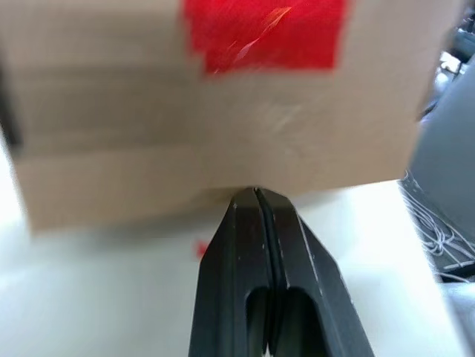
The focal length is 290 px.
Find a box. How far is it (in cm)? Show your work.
Pixel: (310, 139)
Opposite edges: (12, 114), (418, 114)
Size in the image = 418 − 12 = 406 px
Physical size ≈ 11.9 cm
Distance = focal length × physical size ÷ size in the image = 290 × 11.9 ÷ 406 = 8.5 cm
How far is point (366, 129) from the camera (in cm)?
9.7
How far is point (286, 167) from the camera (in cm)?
9.4
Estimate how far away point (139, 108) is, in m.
0.073
